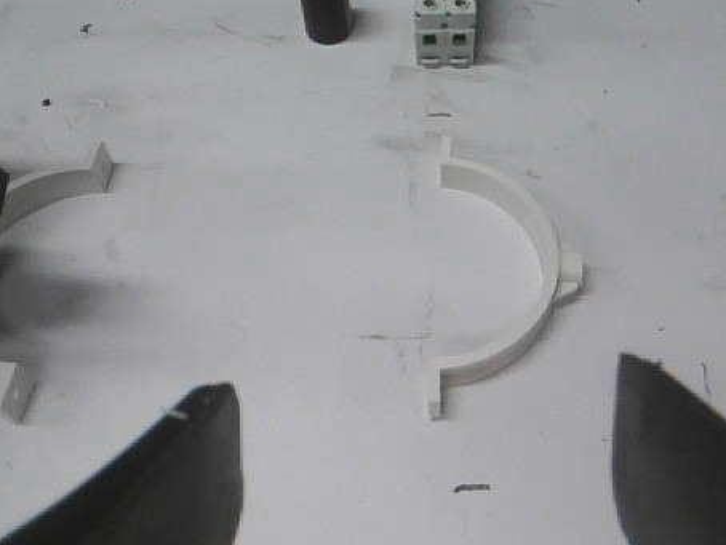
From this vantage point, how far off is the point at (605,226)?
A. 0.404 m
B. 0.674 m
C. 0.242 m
A

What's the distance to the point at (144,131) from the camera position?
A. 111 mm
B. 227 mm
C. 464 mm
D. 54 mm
C

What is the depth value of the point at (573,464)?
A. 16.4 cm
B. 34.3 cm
B

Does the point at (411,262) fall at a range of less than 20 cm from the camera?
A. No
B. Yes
A

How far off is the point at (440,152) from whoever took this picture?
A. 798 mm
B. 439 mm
B

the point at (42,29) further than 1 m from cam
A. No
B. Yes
A

